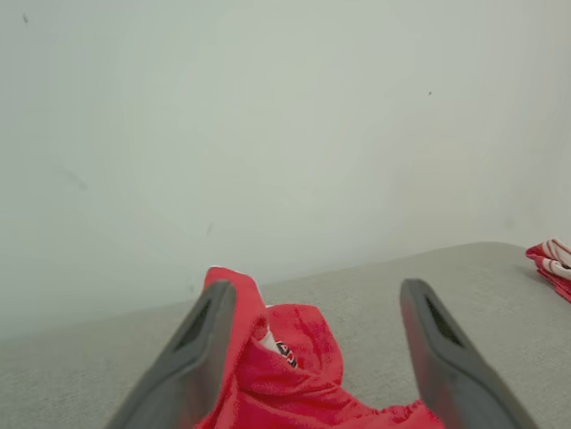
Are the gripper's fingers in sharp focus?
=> No, they look blurry.
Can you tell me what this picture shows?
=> Two dark gripper fingers reach toward a crumpled red cloth on a grey surface, with a pale wall behind and another red and white cloth at the right edge.
Am I right that the wall at (189,105) is closer to the camera than the spot at pixel (558,34), or not?
=> yes
Of the spot at pixel (53,112) and the spot at pixel (327,117), which is a longer way from the camera?
=> spot at pixel (327,117)
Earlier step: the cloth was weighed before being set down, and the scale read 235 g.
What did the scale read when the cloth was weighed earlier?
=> 235 g
